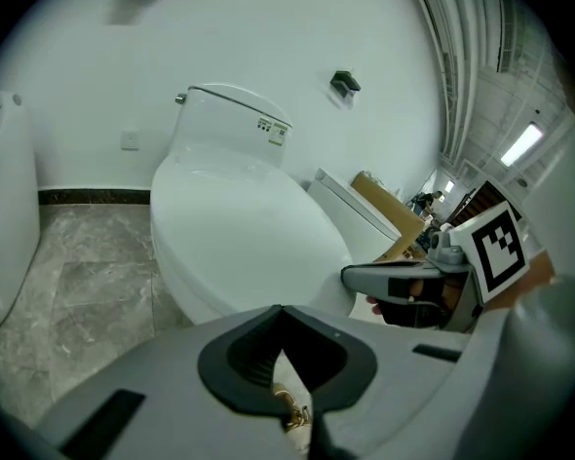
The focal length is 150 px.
please estimate depth for point (253, 109)
A) 25 cm
B) 39 cm
C) 61 cm
B) 39 cm
Which one is more in the foreground, point (307, 188) or point (145, 209)?
A) point (307, 188)
B) point (145, 209)
B) point (145, 209)
camera to point (387, 293) distance pls
A) 7 cm
B) 38 cm
C) 22 cm
D) 12 cm
D) 12 cm
Depth check: which is nearer the camera, point (345, 233) or point (404, 137)?
A) point (404, 137)
B) point (345, 233)
B) point (345, 233)
